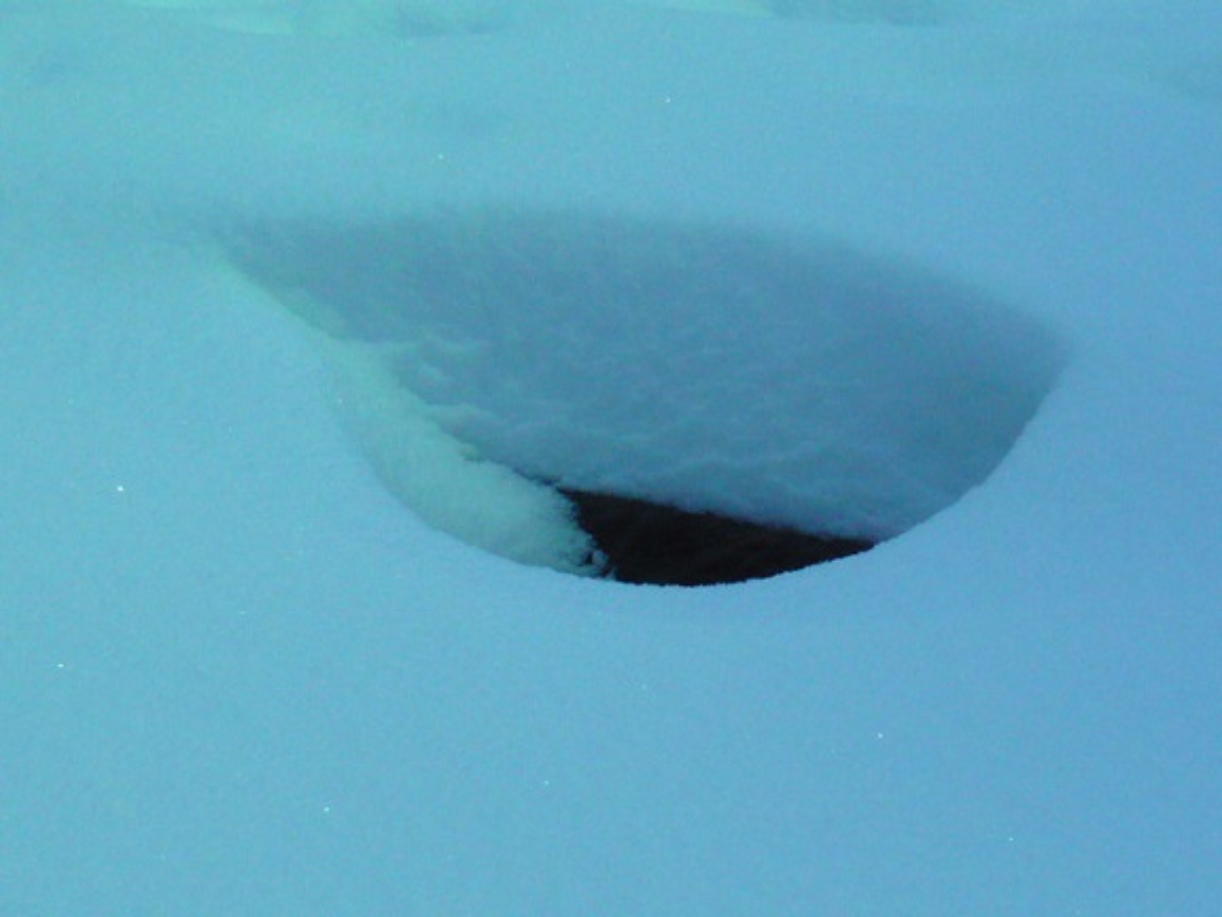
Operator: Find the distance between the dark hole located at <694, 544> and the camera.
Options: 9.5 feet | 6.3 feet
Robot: 6.3 feet
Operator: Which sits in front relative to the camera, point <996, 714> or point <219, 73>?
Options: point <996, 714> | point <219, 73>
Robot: point <996, 714>
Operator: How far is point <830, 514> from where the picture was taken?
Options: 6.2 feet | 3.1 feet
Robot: 6.2 feet
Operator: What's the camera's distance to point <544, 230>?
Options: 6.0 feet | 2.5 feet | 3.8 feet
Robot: 6.0 feet
